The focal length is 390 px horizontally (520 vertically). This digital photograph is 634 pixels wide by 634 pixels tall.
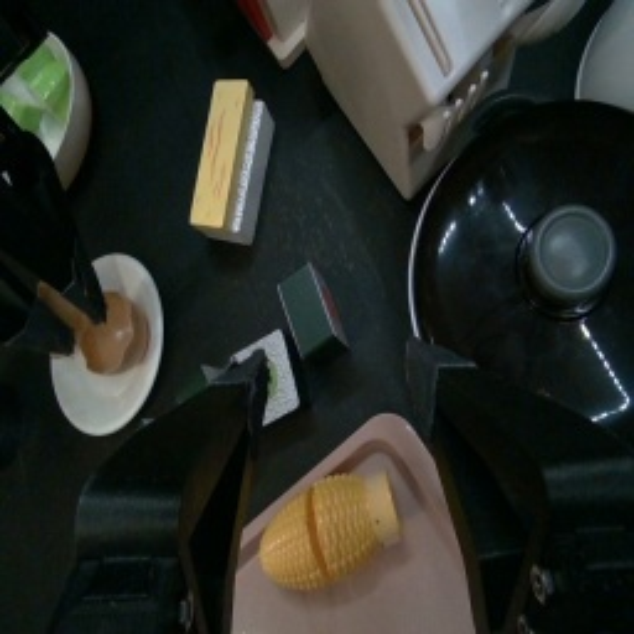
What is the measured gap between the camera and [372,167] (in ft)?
0.929
